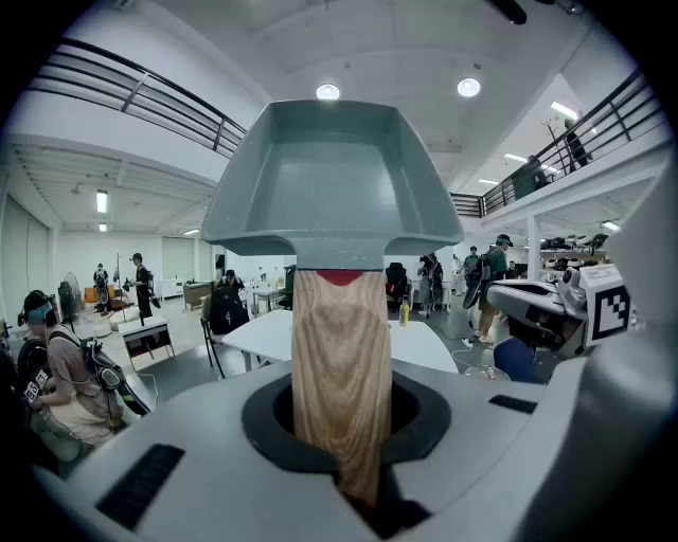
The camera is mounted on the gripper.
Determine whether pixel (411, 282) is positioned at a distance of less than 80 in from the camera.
No

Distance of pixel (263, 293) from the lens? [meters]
3.144 m

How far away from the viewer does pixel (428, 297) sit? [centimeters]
342.8 cm

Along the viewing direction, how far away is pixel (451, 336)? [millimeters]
2201 mm

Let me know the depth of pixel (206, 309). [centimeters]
132.6 cm

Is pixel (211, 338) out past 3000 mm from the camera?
No

